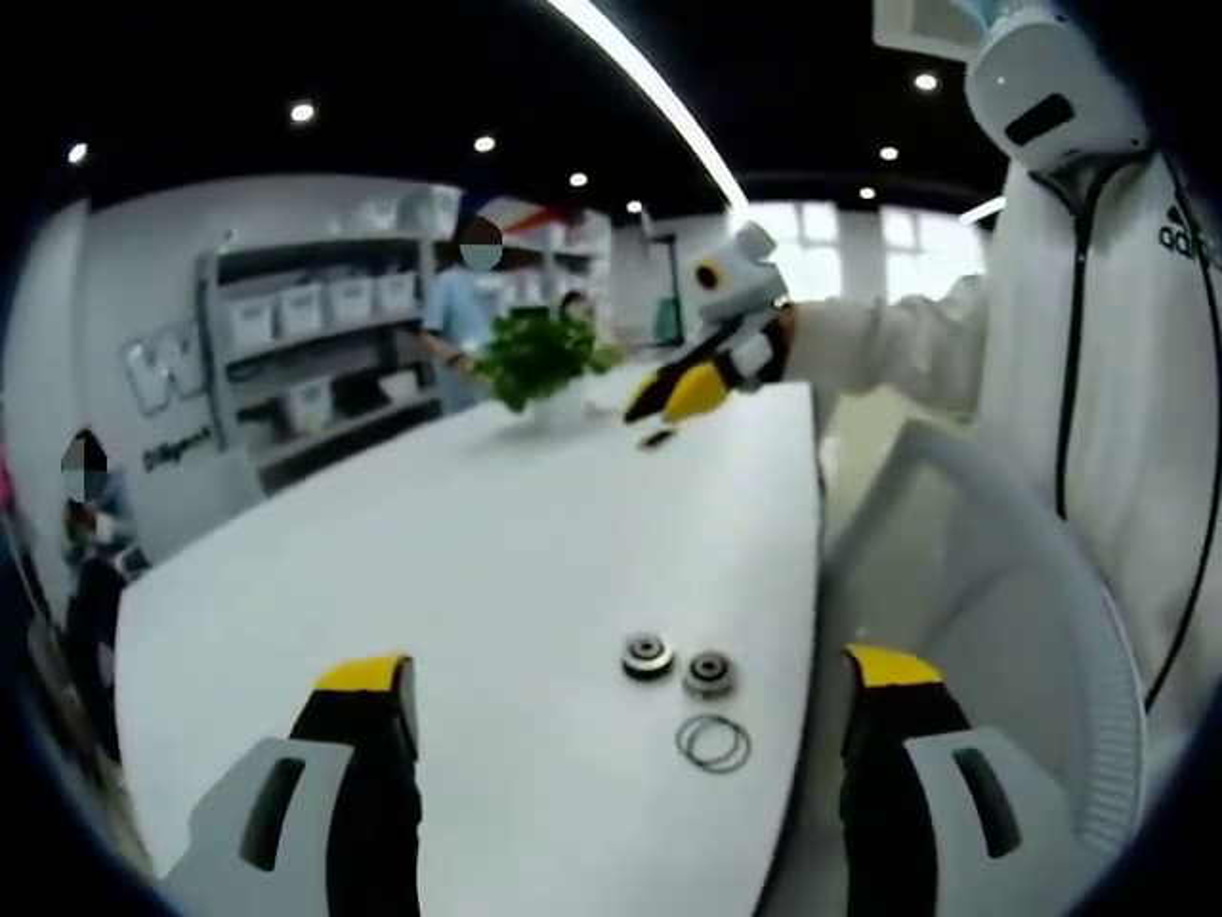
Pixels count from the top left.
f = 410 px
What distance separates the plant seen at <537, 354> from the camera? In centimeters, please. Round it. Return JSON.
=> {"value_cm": 89}
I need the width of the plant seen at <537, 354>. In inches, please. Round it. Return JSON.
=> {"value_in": 11}
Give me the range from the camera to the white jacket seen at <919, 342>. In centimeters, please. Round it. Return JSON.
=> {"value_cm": 30}
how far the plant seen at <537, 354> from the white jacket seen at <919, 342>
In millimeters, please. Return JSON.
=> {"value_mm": 768}
